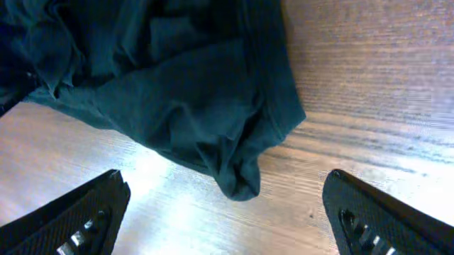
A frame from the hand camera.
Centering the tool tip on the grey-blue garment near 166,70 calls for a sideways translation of 0.04 m left.
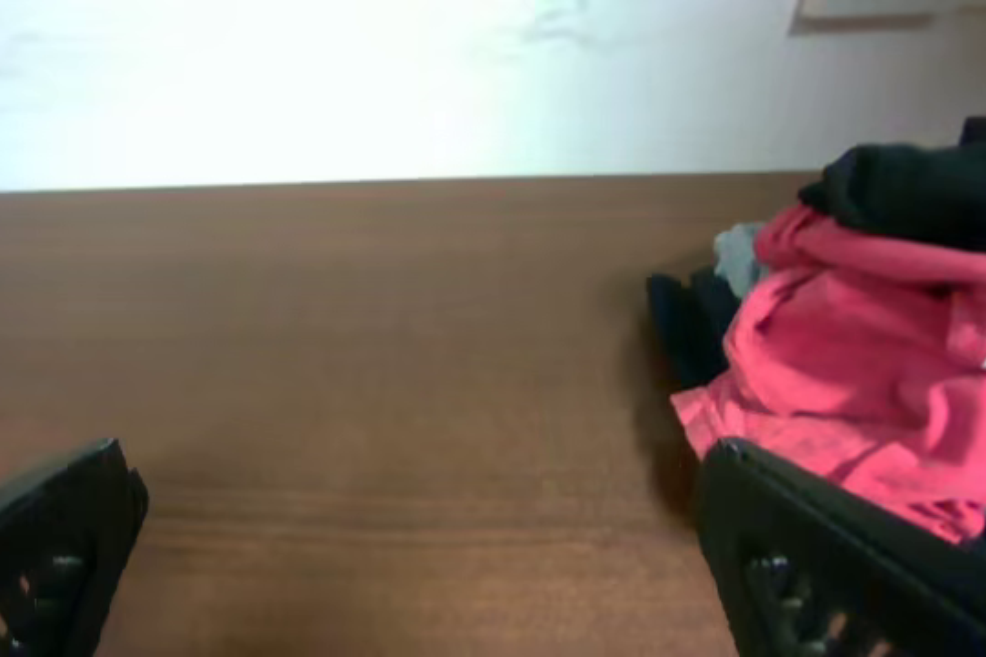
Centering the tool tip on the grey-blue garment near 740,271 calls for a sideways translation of 0.19 m right.
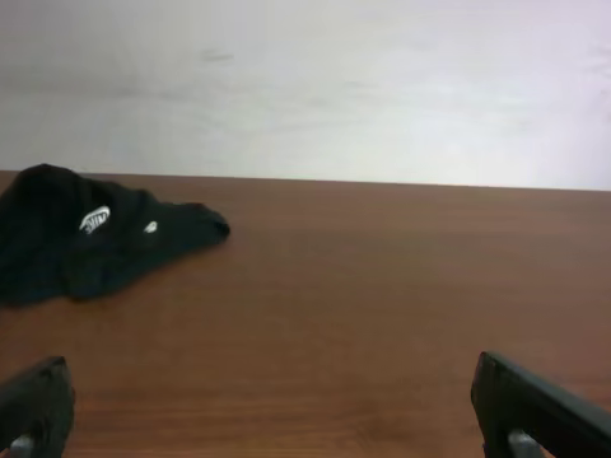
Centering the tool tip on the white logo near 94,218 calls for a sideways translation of 0.19 m left.
